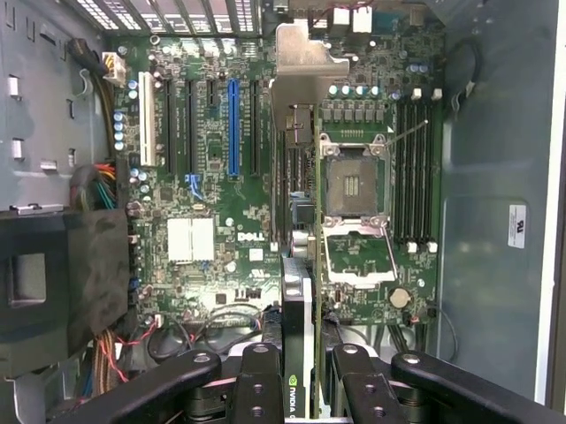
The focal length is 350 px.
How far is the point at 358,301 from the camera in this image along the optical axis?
0.357 metres

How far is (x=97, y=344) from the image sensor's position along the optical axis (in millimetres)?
276

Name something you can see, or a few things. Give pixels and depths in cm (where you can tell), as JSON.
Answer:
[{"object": "motherboard", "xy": [203, 239], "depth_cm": 34.1}, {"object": "gpu", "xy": [298, 299]}]

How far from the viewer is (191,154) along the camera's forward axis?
0.337m

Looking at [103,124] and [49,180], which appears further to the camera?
[103,124]

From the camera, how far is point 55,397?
0.825ft

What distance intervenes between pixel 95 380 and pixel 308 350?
0.223 metres

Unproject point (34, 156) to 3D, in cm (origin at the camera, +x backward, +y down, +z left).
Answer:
(-23.3, -4.0, 16.7)

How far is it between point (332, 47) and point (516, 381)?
0.313 m

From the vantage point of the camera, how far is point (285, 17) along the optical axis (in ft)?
1.047

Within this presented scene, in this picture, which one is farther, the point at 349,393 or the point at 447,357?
the point at 447,357

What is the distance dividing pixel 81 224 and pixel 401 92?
11.99 inches

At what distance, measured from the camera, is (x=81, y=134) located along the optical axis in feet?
0.953

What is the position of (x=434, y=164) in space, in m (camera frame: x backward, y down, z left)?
(-0.346, -0.051, -0.152)

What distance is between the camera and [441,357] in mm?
347

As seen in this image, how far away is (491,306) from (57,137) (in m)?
0.353

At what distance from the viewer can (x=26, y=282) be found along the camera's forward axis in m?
0.212

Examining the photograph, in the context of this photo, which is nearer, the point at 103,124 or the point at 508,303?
the point at 508,303
